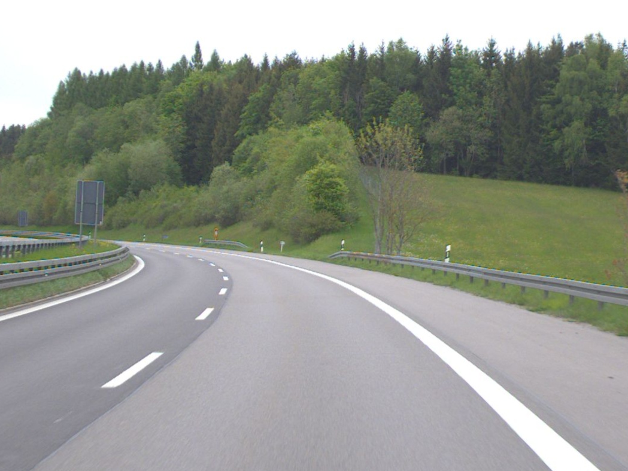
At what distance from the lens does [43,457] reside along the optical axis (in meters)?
13.9

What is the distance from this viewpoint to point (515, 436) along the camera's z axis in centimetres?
1541

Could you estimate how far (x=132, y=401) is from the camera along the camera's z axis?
18427mm

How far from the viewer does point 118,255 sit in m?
76.5

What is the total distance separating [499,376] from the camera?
71.6ft
